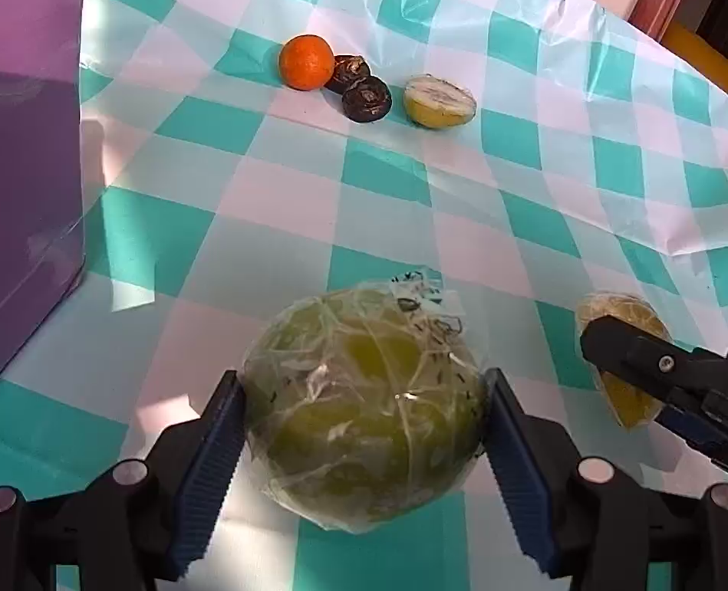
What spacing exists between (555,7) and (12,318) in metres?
0.499

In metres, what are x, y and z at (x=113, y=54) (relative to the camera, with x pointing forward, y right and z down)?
(0.264, -0.175, -0.165)

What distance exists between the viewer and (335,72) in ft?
1.134

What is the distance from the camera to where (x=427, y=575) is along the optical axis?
128 mm

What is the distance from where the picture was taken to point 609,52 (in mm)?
392

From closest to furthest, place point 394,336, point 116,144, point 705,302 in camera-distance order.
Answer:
1. point 394,336
2. point 116,144
3. point 705,302

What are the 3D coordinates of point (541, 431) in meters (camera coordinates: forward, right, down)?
(0.088, 0.036, 0.028)

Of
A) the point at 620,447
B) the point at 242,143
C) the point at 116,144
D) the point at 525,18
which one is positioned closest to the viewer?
the point at 620,447

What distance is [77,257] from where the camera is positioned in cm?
14.9

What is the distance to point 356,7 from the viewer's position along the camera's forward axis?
0.363m

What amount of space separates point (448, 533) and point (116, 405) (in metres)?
0.115

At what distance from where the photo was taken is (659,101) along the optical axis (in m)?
0.402

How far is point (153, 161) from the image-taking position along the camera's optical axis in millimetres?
223

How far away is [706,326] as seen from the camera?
0.995ft

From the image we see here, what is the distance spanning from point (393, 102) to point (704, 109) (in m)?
0.365

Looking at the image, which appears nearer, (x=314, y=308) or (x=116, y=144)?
(x=314, y=308)

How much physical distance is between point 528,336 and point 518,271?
5.1cm

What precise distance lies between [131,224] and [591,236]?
1.008 ft

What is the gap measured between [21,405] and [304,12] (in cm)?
37.8

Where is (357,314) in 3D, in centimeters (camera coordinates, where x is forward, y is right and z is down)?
(10.9, -0.2, 0.4)

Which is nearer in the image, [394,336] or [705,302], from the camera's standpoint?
[394,336]

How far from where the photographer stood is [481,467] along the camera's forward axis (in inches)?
6.39

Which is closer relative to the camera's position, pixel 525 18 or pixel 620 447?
pixel 620 447
